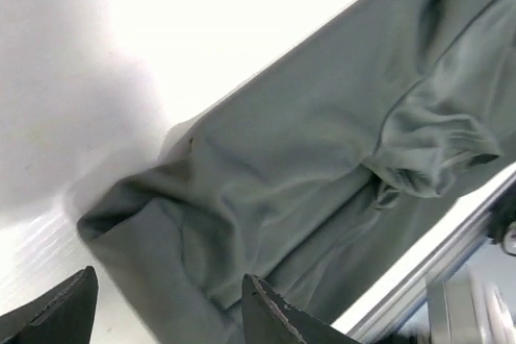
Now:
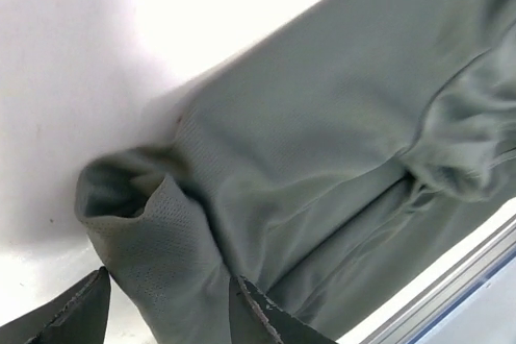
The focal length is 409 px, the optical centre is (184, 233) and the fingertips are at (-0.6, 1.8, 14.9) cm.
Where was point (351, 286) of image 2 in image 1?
[336, 275]
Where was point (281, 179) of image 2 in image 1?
[273, 184]
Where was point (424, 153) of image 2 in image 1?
[385, 159]
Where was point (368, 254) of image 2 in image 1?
[348, 246]
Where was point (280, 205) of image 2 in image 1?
[272, 207]
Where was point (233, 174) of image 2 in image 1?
[233, 183]
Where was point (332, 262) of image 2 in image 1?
[317, 253]
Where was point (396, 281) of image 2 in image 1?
[374, 271]
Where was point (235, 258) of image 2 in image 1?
[234, 252]
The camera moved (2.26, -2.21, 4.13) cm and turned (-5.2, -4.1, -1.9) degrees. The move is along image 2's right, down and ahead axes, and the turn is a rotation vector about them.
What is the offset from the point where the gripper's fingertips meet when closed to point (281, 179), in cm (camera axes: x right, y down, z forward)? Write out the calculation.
Match in image 1: (273, 184)
Lens distortion: small
Corrected for the turn = (273, 184) rotated by (5.2, 4.1, 1.9) degrees = (308, 148)
Parallax in y = 148 - 179 = -31 px
Pixels from centre = 148 - 233 = -85 px
Depth = (focal length * move down - pixels from centre * move ahead) / parallax = (409 * (-2.21) - (-85) * 4.13) / (-31) = (-903.89 - (-351.05)) / (-31) = -552.84 / (-31) = 17.8 cm
Right of the camera = (x - centre x) * depth / focal length = (281 - 184) * 17.8 / 409 = 4.2 cm
Down from the camera = (y - centre y) * depth / focal length = (179 - 233) * 17.8 / 409 = -2.4 cm
From the fingertips = (right, down, depth) - fingertips = (4.2, -2.4, 17.8) - (-0.6, 1.8, 14.9) = (4.8, -4.2, 2.9) cm
If I closed now, would that point be between the fingertips? no
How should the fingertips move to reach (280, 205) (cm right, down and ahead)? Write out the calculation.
Match in image 1: (272, 207)
Lens distortion: small
Corrected for the turn = (272, 207) rotated by (5.2, 4.1, 1.9) degrees = (306, 172)
Parallax in y = 172 - 205 = -33 px
Pixels from centre = 172 - 233 = -61 px
Depth = (focal length * move down - pixels from centre * move ahead) / parallax = (409 * (-2.21) - (-61) * 4.13) / (-33) = (-903.89 - (-251.93)) / (-33) = -651.96 / (-33) = 19.8 cm
Right of the camera = (x - centre x) * depth / focal length = (280 - 184) * 19.8 / 409 = 4.6 cm
Down from the camera = (y - centre y) * depth / focal length = (205 - 233) * 19.8 / 409 = -1.4 cm
From the fingertips = (right, down, depth) - fingertips = (4.6, -1.4, 19.8) - (-0.6, 1.8, 14.9) = (5.2, -3.2, 4.9) cm
If I closed now, would that point be between the fingertips? no
